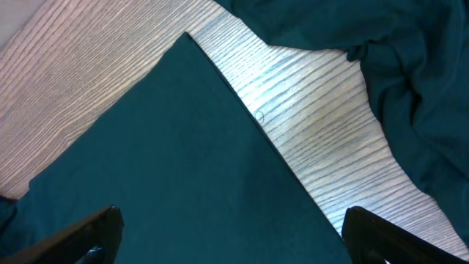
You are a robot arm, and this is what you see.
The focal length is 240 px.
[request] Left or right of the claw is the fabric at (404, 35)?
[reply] Right, judging by the image.
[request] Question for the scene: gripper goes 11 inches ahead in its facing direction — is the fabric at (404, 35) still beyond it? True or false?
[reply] False.
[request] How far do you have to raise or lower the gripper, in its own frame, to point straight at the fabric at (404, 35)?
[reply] Move 2.4 inches up.
